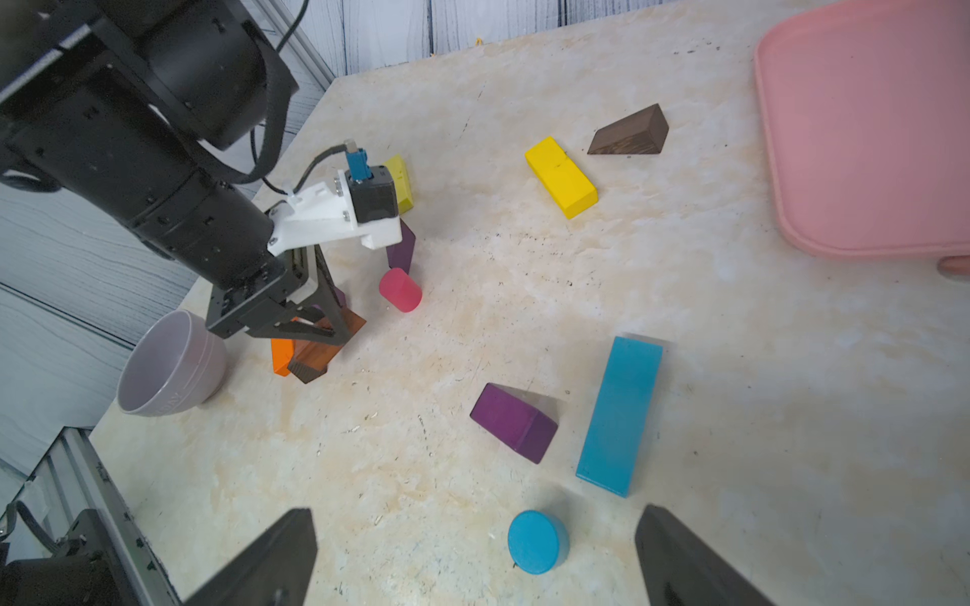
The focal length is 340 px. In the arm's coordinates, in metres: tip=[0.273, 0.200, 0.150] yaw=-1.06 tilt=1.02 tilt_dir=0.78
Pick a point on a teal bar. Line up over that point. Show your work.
Teal bar: at (608, 459)
Where the gripper would land: (573, 520)
Offset right in the image ≈ 0.026 m
Offset up in the image ≈ 0.029 m
Image right, in the arm's axes = (cos(yaw), sin(yaw)) = (cos(-1.06), sin(-1.06)) = (0.489, -0.872)
Image up, in the arm's axes = (-sin(yaw), cos(yaw)) = (0.872, 0.489)
Move = offset right × image right + offset up × image up = 0.026 × (0.489, -0.872) + 0.029 × (0.872, 0.489) = (0.038, -0.008) m
Goal = tip + move = (0.273, 0.200) + (0.038, -0.008) = (0.311, 0.192) m
Length of the move = √(0.038² + (-0.008)²) = 0.039 m
Lined up before the move (within 0.02 m)? 0.039 ≥ 0.02, so no
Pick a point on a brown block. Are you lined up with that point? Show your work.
Brown block: at (638, 133)
Where the gripper would land: (573, 520)
Offset right in the image ≈ 0.092 m
Offset up in the image ≈ 0.265 m
Image right, in the arm's axes = (cos(yaw), sin(yaw)) = (cos(-1.06), sin(-1.06)) = (0.489, -0.872)
Image up, in the arm's axes = (-sin(yaw), cos(yaw)) = (0.872, 0.489)
Move = offset right × image right + offset up × image up = 0.092 × (0.489, -0.872) + 0.265 × (0.872, 0.489) = (0.276, 0.049) m
Goal = tip + move = (0.273, 0.200) + (0.276, 0.049) = (0.549, 0.249) m
Length of the move = √(0.276² + 0.049²) = 0.280 m
Lined up (within 0.02 m)? 0.280 ≥ 0.02, so no
